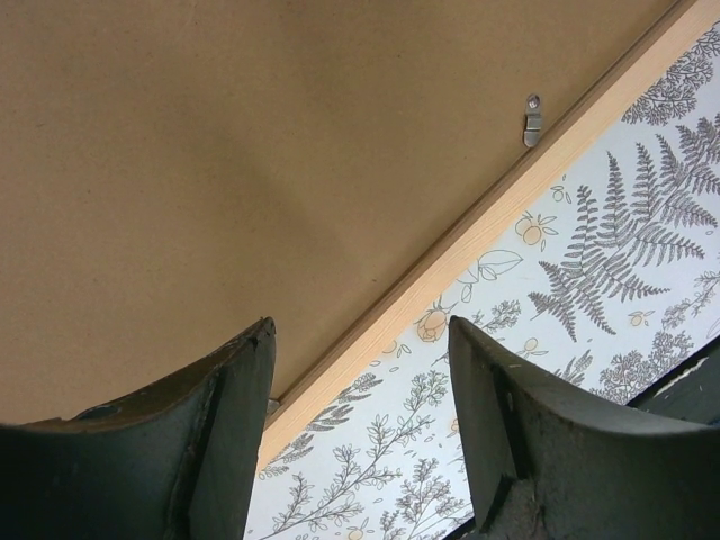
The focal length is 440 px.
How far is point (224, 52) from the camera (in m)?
0.174
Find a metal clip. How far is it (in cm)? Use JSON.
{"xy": [533, 111], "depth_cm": 20.4}
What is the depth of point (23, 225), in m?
0.178
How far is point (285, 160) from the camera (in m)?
0.190
